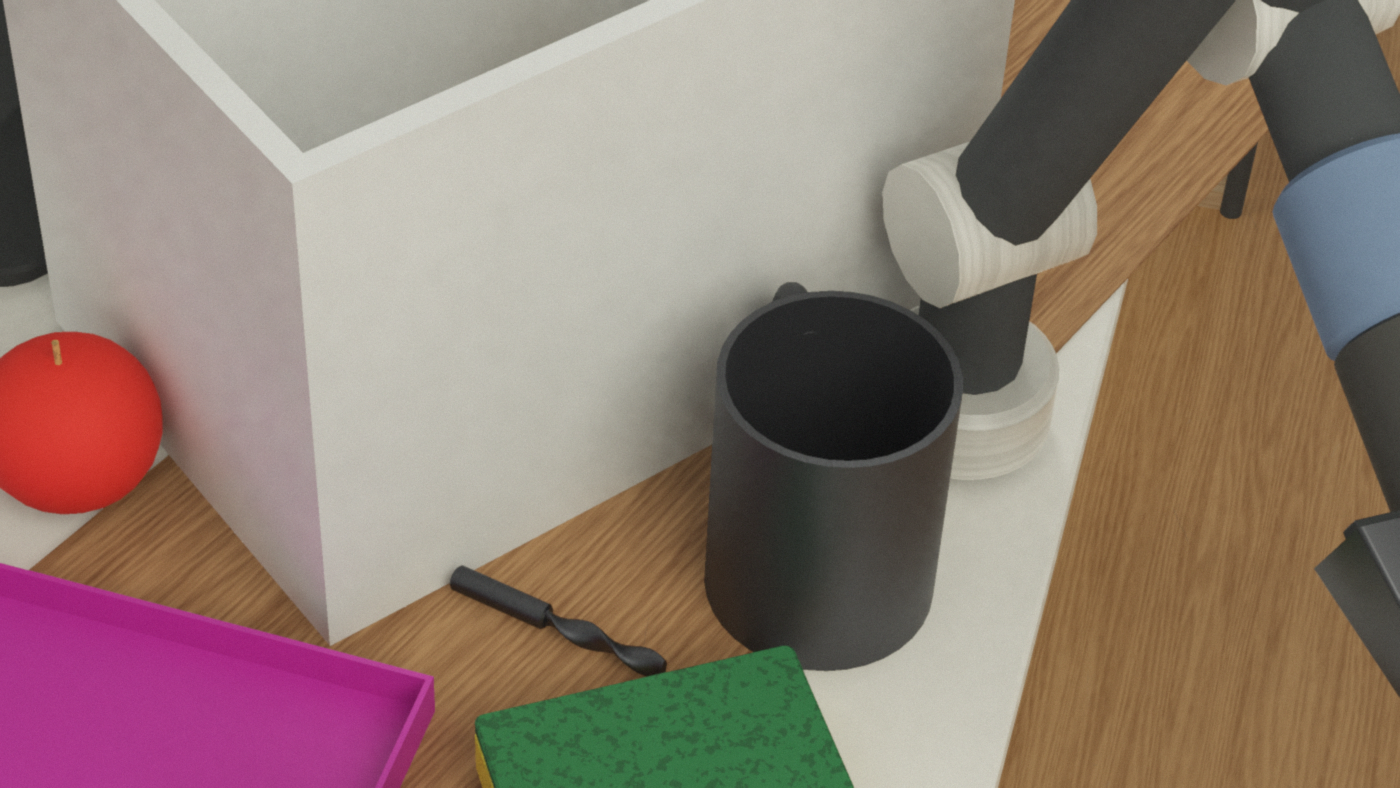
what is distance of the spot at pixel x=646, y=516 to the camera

110.3 centimetres.

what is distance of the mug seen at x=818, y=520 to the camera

99.8 centimetres.

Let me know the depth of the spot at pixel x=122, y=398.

106.1 centimetres.

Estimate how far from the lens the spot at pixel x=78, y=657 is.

104.3 centimetres.

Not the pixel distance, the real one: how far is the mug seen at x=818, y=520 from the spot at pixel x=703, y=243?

11.4 centimetres.

